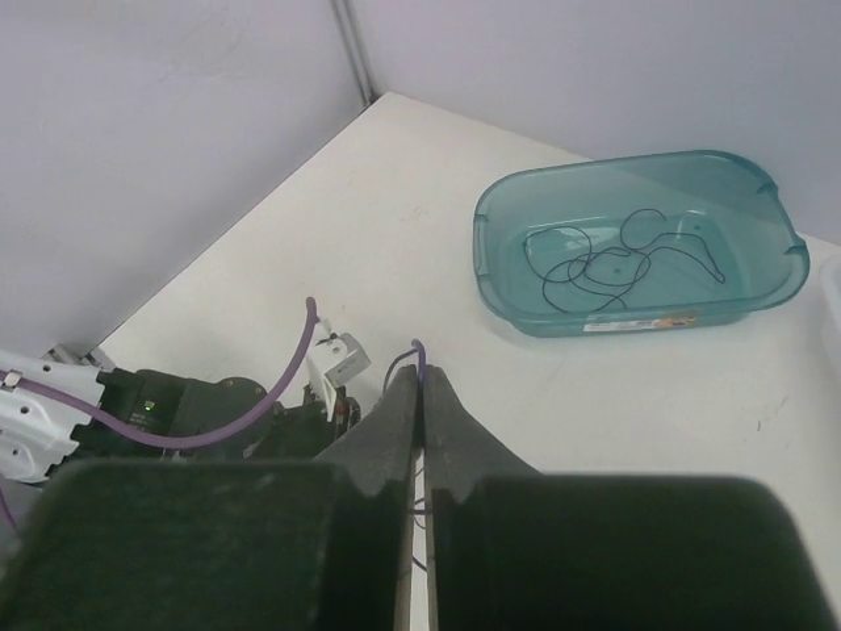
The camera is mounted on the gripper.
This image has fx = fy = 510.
length the teal bin please
Tell me briefly.
Answer:
Around 37.3cm long.
Distance of the teal bin from the lens? Tell me briefly.
Answer:
70.3cm, roughly.
